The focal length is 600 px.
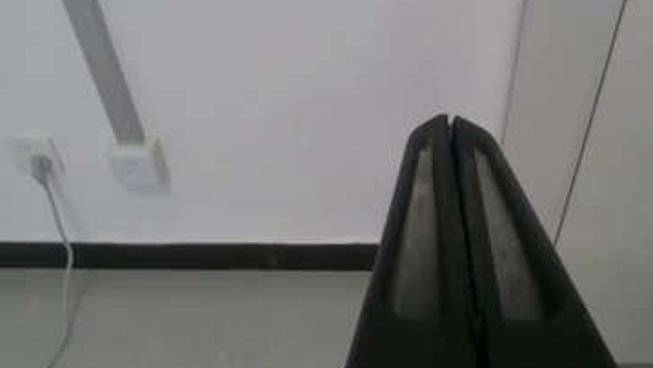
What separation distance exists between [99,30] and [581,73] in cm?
53.4

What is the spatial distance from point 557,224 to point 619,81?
163 mm

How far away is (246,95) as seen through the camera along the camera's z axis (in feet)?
2.499

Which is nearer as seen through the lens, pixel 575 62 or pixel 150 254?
pixel 575 62

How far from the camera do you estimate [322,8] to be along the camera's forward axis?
67.1cm

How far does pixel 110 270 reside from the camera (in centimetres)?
101.0

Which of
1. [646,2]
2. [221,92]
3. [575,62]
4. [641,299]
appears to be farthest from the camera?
[221,92]

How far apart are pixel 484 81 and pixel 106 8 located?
1.479 ft

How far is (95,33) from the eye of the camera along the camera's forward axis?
0.703 m

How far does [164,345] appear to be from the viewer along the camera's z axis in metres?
0.918

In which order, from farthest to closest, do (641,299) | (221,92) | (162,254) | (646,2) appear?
(162,254)
(221,92)
(641,299)
(646,2)

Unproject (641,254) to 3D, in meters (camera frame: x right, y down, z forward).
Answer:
(0.313, 0.071, 0.557)

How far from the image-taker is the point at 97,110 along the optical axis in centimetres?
79.6

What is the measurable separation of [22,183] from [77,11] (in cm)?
32.6

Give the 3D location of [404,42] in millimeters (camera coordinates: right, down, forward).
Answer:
(93, -168, 692)

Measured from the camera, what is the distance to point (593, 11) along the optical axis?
0.420 metres

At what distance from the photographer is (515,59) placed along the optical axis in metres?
0.693

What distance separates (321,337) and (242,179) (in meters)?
0.265

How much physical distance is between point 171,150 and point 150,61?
139mm

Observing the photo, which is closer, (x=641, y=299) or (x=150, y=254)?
(x=641, y=299)

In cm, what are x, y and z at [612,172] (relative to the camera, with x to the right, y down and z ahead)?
(24.4, -1.0, 48.0)

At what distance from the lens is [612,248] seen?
553mm
